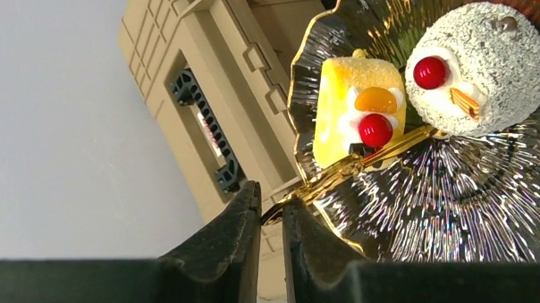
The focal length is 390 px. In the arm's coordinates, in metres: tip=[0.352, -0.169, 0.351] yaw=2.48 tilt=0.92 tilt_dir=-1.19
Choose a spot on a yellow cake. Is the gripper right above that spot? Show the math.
Yellow cake: at (352, 106)
Going straight down, the gripper lands at: (347, 154)
Gap right in the picture ≈ -0.005 m
Gap up in the picture ≈ 0.021 m
Picture right, in the arm's axes = (cos(yaw), sin(yaw)) = (cos(2.48), sin(2.48)) = (-0.789, 0.614)
Picture up, in the arm's axes = (-sin(yaw), cos(yaw)) = (-0.614, -0.789)
Move = gap right * picture right + gap up * picture up = -0.005 * (-0.789, 0.614) + 0.021 * (-0.614, -0.789) = (-0.009, -0.020) m
New position = tip + move = (0.352, -0.169) + (-0.009, -0.020) = (0.343, -0.189) m
Length of the move = sqrt((-0.009)^2 + (-0.020)^2) = 0.022 m
Lined up (within 0.02 m)? 0.022 >= 0.02, so no
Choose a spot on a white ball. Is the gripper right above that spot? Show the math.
White ball: at (486, 66)
Going straight down, the gripper lands at: (347, 154)
Gap right in the picture ≈ 0.038 m
Gap up in the picture ≈ 0.044 m
Picture right, in the arm's axes = (cos(yaw), sin(yaw)) = (cos(2.48), sin(2.48)) = (-0.789, 0.614)
Picture up, in the arm's axes = (-sin(yaw), cos(yaw)) = (-0.614, -0.789)
Move = gap right * picture right + gap up * picture up = 0.038 * (-0.789, 0.614) + 0.044 * (-0.614, -0.789) = (-0.057, -0.011) m
New position = tip + move = (0.352, -0.169) + (-0.057, -0.011) = (0.295, -0.180) m
Length of the move = sqrt((-0.057)^2 + (-0.011)^2) = 0.058 m
Lined up (within 0.02 m)? 0.058 >= 0.02, so no
